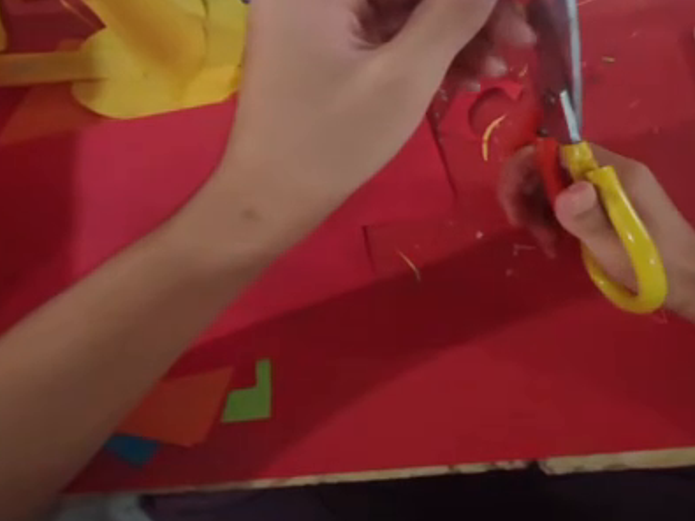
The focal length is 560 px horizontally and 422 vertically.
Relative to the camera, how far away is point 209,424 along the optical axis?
0.353 m

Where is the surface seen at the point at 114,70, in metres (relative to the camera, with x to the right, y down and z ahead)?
(-0.164, -0.176, 0.395)

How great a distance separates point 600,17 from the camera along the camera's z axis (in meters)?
0.340

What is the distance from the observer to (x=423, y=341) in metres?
0.335

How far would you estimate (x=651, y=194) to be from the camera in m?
0.238

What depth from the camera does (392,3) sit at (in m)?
0.167

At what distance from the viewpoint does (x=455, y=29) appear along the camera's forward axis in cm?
15.2

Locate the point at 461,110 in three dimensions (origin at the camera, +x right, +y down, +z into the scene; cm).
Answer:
(7.4, -12.8, 34.6)

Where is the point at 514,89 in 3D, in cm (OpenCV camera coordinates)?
(11.0, -14.6, 33.7)

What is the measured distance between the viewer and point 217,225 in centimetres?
18.5

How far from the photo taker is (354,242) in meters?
0.352

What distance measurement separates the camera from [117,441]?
1.193 ft
